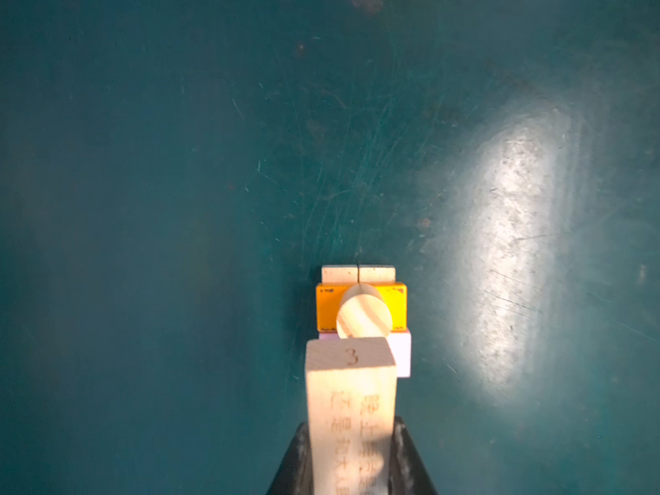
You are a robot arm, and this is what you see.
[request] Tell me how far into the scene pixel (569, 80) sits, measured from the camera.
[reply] Approximately 0.18 m.
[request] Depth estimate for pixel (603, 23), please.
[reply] Approximately 0.18 m.
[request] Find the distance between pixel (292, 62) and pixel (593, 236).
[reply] Approximately 0.24 m.
